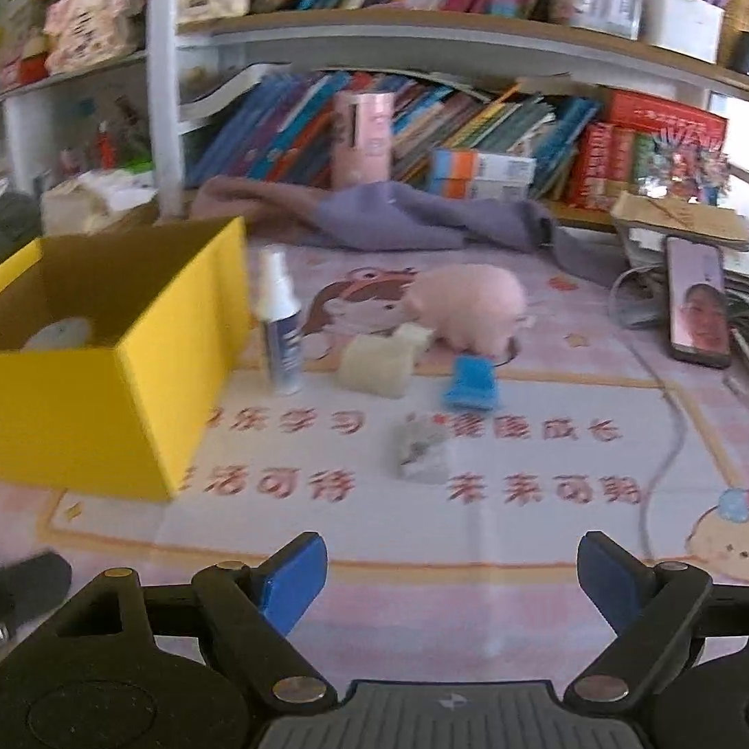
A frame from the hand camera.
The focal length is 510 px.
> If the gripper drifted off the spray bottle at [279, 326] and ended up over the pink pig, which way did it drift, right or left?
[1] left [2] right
2
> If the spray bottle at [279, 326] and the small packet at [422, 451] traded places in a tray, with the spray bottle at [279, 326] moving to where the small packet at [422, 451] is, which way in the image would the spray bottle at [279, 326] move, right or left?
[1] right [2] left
1
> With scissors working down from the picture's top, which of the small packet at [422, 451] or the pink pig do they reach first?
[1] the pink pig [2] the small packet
1
